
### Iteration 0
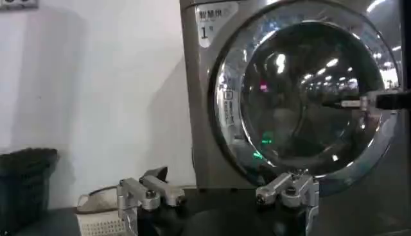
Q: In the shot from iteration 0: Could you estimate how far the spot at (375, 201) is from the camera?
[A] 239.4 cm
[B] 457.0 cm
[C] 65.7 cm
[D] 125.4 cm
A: C

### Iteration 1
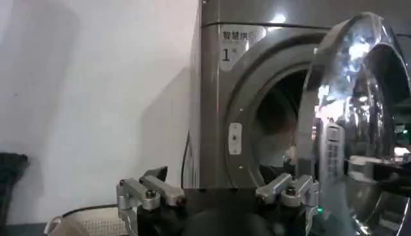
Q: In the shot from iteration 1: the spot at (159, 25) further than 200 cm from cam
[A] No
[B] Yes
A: A
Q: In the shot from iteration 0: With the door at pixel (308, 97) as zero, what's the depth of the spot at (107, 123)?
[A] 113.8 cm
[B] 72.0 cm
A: B
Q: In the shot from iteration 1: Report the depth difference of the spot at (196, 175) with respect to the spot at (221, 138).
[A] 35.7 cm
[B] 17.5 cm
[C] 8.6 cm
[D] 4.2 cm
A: C
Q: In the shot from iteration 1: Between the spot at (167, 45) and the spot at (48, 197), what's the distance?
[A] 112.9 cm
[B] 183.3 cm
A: A
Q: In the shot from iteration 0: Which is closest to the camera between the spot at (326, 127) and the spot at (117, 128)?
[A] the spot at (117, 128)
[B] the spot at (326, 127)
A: B
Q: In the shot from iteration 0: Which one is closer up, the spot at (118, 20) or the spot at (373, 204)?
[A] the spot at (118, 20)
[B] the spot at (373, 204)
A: B
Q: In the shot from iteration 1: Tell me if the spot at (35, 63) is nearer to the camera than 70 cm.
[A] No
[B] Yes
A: A
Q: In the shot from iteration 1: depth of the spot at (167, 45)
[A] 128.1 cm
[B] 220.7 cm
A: A
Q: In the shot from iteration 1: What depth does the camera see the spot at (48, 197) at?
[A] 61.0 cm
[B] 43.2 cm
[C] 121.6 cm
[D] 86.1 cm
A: C
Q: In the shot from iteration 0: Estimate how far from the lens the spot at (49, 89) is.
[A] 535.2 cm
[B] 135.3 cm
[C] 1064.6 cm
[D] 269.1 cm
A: B
